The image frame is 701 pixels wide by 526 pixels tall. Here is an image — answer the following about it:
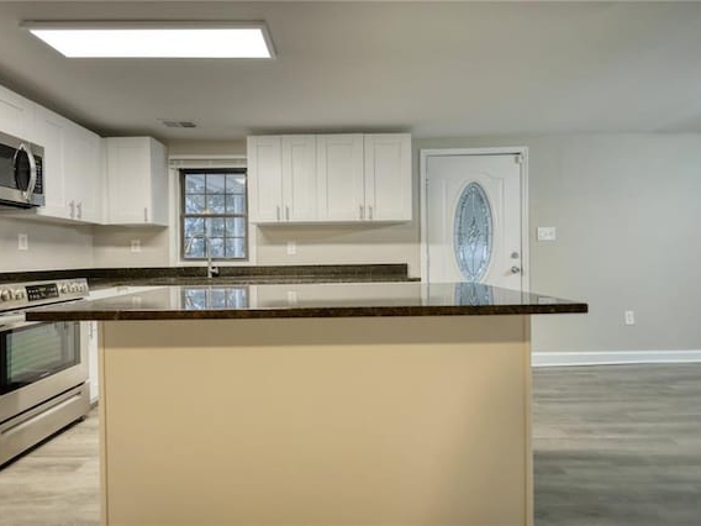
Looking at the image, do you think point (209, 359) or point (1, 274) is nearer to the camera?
point (209, 359)

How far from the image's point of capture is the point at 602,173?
4.11 meters

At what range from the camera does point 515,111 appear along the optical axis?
337 cm

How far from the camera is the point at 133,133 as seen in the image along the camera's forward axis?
12.3 ft

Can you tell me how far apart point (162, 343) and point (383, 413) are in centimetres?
76

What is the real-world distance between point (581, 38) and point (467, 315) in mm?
1854

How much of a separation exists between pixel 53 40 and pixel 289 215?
79.3 inches

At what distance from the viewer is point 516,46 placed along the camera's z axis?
2.29 metres

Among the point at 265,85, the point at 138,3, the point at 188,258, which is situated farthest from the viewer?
the point at 188,258

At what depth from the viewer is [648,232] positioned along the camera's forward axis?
4.15m

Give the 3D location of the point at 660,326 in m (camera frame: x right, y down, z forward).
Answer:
(2.97, 0.61, 4.13)

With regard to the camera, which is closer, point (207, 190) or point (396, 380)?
point (396, 380)

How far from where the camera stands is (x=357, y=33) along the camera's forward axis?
2124mm

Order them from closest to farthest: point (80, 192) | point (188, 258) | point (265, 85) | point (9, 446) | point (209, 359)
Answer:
1. point (209, 359)
2. point (9, 446)
3. point (265, 85)
4. point (80, 192)
5. point (188, 258)

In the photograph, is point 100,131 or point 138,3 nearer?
point 138,3

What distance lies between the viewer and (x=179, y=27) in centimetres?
191

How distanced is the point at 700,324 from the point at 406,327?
4.19 metres

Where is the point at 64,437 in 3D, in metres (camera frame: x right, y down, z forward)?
(-1.73, 1.06, 2.54)

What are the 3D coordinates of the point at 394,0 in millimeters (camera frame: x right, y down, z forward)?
(192, -1154, 1875)

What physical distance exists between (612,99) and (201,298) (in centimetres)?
325

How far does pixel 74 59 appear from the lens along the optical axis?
7.60 feet

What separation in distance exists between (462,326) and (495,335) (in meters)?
0.11

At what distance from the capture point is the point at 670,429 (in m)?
2.64
